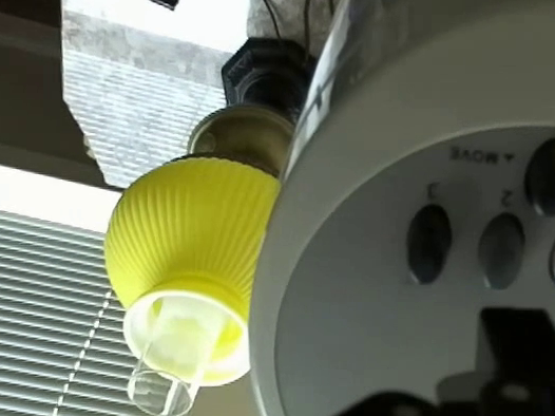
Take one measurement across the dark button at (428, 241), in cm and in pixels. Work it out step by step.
Real span ≈ 1.9 cm
Edges: (428, 205), (428, 283)
Span in pixels = 283 - 205 = 78 px
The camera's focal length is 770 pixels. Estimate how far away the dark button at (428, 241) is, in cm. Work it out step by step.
Distance from the camera = focal length · real span / span in pixels = 770 · 1.9 / 78 = 18.8 cm
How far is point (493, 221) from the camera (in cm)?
18.7
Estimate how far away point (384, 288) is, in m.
0.196
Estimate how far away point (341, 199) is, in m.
0.188
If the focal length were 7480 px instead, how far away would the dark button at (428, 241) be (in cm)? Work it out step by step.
Distance from the camera = focal length · real span / span in pixels = 7480 · 1.9 / 78 = 182.2 cm
